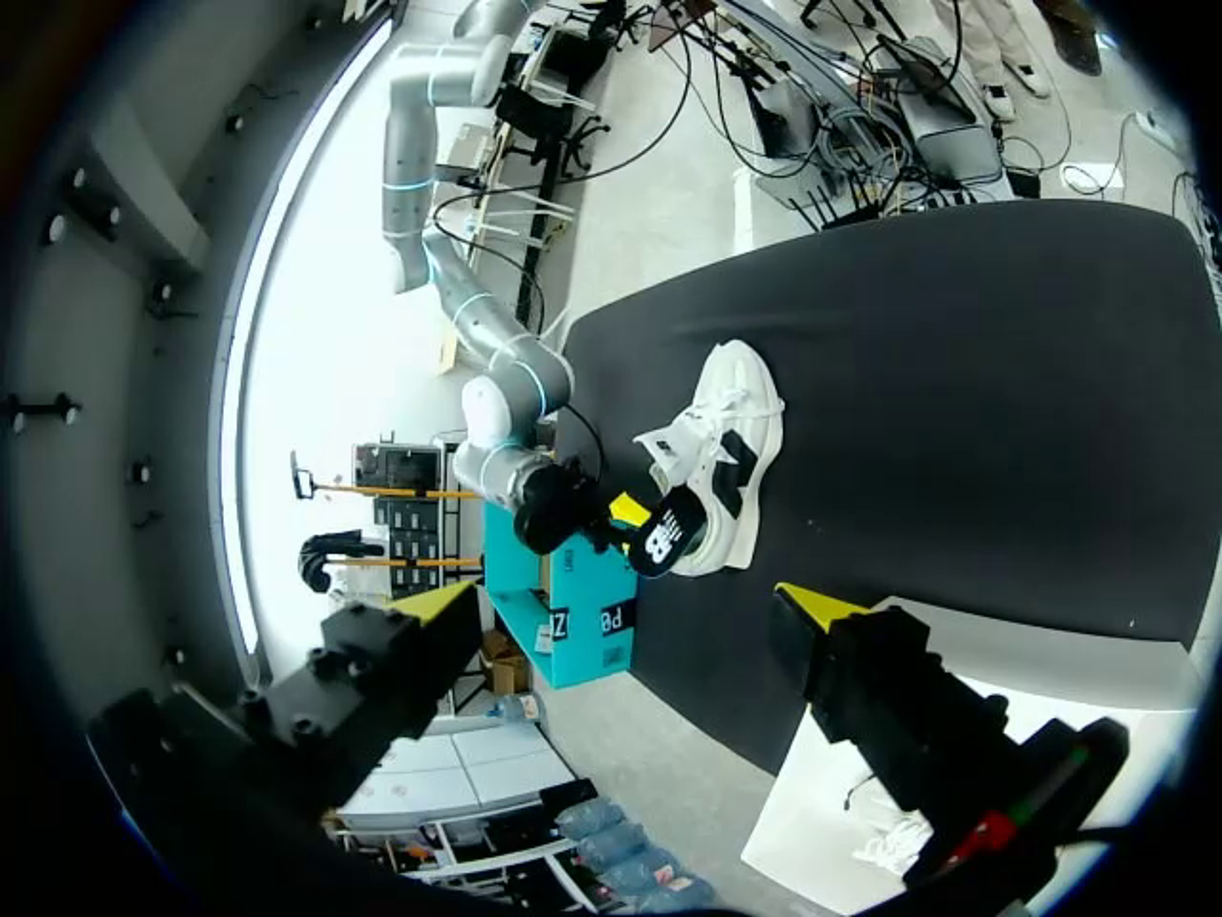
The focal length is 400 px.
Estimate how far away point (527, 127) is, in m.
2.287
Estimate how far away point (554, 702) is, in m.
2.636
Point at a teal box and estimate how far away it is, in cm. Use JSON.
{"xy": [587, 612], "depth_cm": 59.9}
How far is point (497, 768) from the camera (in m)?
2.197
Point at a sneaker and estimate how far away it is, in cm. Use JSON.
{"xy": [718, 447], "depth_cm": 42.9}
